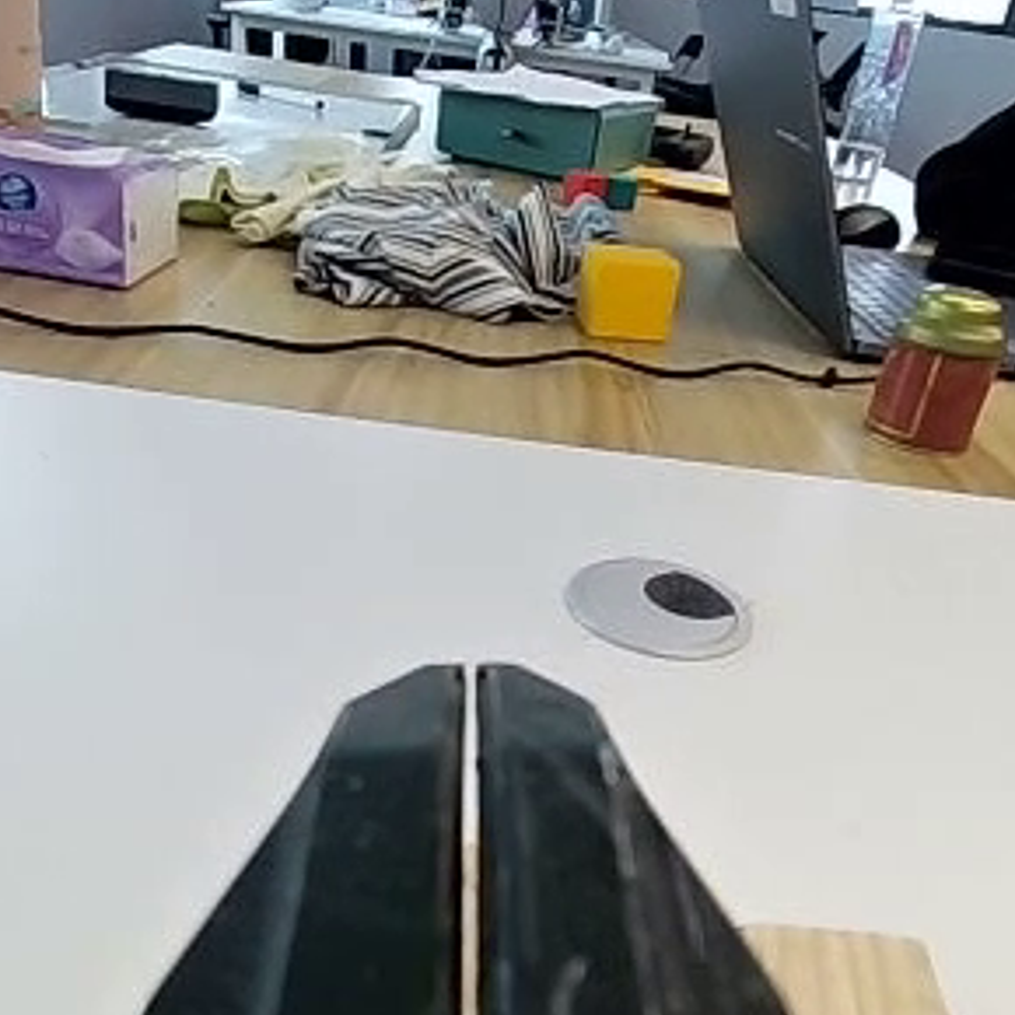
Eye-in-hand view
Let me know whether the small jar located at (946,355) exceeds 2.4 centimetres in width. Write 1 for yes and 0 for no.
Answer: 1
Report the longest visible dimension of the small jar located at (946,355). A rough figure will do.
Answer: approximately 8 centimetres
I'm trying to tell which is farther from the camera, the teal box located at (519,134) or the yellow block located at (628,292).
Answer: the teal box
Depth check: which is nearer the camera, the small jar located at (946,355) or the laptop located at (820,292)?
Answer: the small jar
